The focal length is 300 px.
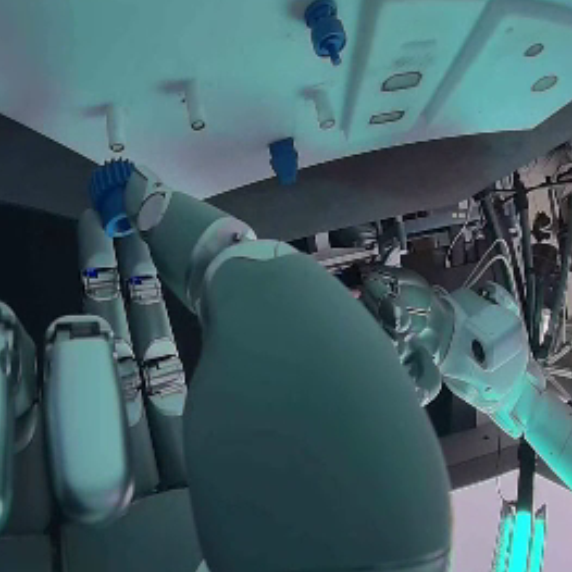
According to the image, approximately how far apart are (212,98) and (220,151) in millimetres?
62

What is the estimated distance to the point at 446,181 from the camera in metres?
0.44

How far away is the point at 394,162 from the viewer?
0.32 metres

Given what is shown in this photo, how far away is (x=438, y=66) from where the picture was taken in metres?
0.15

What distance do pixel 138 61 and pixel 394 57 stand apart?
0.13 m

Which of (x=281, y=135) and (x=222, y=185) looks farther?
(x=222, y=185)

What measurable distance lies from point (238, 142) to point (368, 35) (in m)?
0.11

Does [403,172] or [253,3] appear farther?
[403,172]

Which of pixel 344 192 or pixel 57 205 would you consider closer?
pixel 57 205

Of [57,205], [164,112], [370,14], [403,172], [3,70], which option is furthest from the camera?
[403,172]

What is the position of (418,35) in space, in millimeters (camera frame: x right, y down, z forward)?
(72, -98, 125)

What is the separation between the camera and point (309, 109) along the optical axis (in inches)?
7.34

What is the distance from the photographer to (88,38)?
81 millimetres

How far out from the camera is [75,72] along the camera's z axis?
9.2 centimetres

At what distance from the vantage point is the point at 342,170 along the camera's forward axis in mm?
320

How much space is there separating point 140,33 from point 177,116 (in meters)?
0.06

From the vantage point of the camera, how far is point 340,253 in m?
1.57

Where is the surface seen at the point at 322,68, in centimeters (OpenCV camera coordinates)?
(2.4, -9.5, 14.8)

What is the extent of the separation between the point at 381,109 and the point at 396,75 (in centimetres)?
3.5

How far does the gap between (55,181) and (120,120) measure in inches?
4.01

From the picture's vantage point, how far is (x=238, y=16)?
0.335 feet

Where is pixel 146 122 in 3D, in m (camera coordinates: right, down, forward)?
(-0.076, -0.077, 0.147)

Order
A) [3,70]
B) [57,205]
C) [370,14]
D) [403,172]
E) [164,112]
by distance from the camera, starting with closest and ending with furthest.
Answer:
[3,70]
[370,14]
[164,112]
[57,205]
[403,172]
